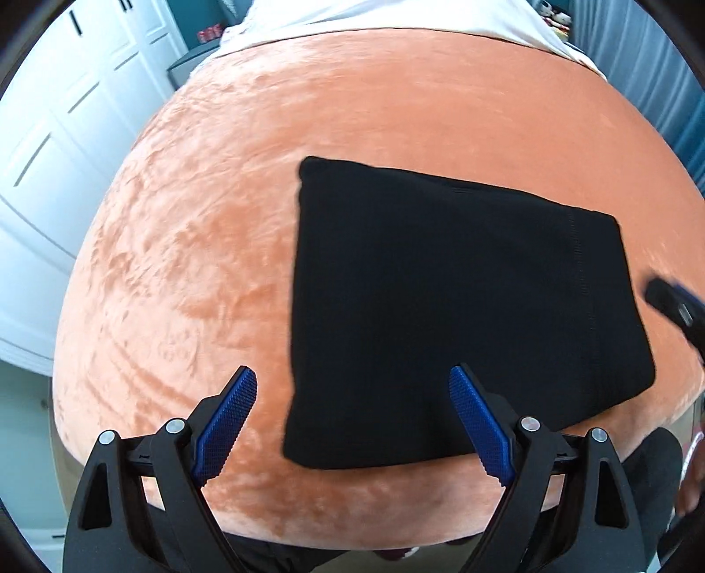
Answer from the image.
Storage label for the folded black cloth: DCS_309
[request] Which is at a greater distance from the camera, the orange plush bed cover @ x=212, y=247 or the black pants @ x=463, y=309?
[reply] orange plush bed cover
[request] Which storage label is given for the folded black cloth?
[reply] The folded black cloth has the storage label DCS_309.
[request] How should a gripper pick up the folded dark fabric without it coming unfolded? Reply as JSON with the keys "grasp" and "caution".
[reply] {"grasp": "pinch all the layers together at a folded edge and lift slowly", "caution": "do not grab only the top layer, or it may unfold"}
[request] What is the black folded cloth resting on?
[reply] The black folded cloth is resting on the soft orange cover.
[request] is point x=355, y=72 closer than 0.2 m to the camera
Answer yes or no.
[reply] No
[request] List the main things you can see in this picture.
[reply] Folded black cloth, orange cover, white fabric, white panelled doors, blue curtain, gripper fingers
